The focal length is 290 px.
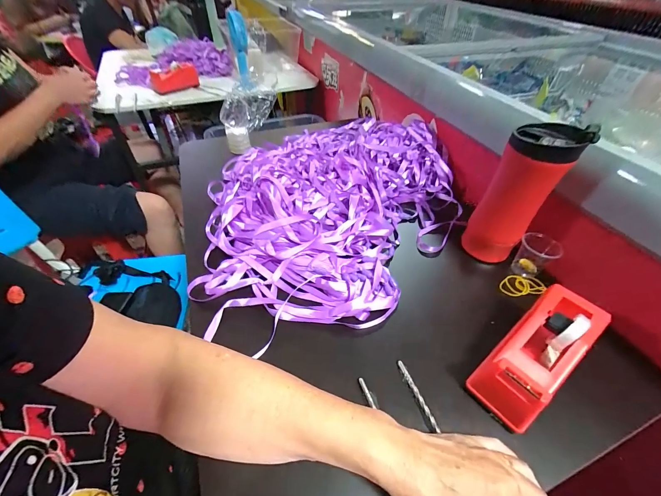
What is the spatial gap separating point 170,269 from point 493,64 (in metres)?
1.50

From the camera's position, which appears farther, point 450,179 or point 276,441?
point 450,179

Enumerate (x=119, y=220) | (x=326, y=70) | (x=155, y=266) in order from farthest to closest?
(x=326, y=70)
(x=119, y=220)
(x=155, y=266)

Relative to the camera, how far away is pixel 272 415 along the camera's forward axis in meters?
0.24

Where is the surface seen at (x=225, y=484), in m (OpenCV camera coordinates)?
(-0.096, 0.215, 0.261)

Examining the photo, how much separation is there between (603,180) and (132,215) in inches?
49.05

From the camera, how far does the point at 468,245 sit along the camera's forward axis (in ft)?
1.43

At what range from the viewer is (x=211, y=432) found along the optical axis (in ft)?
0.78

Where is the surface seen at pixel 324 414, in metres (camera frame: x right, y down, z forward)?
(-0.005, 0.138, 0.238)

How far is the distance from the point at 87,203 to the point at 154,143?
1.334 ft

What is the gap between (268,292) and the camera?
1.272 ft

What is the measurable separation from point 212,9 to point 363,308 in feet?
6.67

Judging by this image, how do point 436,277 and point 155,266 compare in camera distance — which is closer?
point 436,277

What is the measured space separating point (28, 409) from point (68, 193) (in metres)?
1.11

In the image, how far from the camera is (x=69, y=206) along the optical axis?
1.01 metres

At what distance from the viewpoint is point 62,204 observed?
39.11 inches

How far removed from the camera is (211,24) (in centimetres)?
163.3

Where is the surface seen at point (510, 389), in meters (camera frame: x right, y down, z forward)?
(0.165, 0.130, 0.263)

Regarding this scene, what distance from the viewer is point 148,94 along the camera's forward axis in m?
1.08

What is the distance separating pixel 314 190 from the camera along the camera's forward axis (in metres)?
0.50

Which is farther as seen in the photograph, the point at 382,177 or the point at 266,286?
the point at 382,177

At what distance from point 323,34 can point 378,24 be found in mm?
578

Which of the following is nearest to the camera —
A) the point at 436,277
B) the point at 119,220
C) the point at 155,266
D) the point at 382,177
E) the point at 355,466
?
the point at 355,466
